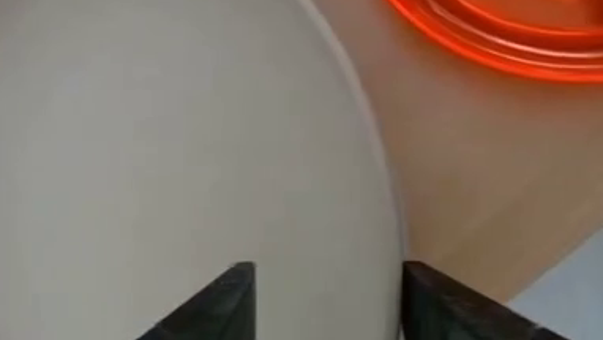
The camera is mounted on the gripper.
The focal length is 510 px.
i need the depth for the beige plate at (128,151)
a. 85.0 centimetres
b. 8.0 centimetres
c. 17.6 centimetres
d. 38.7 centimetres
c
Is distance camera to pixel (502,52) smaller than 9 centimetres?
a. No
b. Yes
a
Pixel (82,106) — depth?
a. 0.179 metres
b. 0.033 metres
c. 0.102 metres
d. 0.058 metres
a
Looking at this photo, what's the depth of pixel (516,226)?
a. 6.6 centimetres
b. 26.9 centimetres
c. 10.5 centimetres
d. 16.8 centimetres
d
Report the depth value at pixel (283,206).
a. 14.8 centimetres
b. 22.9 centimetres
a
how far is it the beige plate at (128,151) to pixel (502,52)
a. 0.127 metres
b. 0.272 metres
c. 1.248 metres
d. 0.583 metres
a
